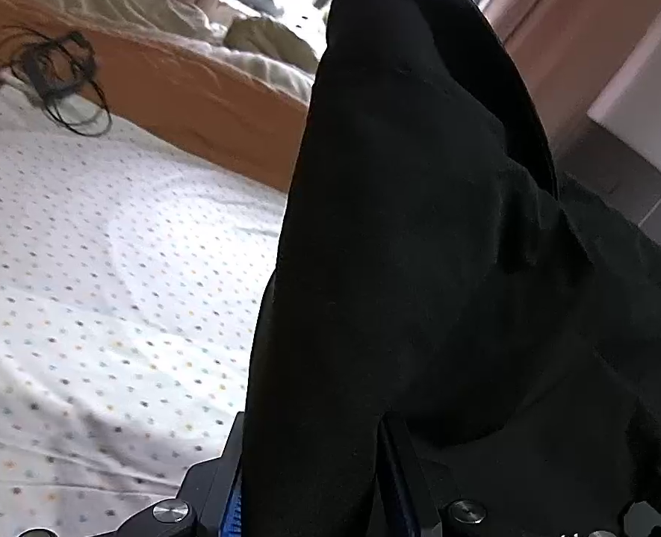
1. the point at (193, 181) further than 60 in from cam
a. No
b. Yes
a
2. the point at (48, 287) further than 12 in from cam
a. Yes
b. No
a
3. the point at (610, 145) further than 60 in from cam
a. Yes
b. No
a
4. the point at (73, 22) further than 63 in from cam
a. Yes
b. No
b
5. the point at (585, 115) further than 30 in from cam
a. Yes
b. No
a
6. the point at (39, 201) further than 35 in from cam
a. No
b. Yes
a
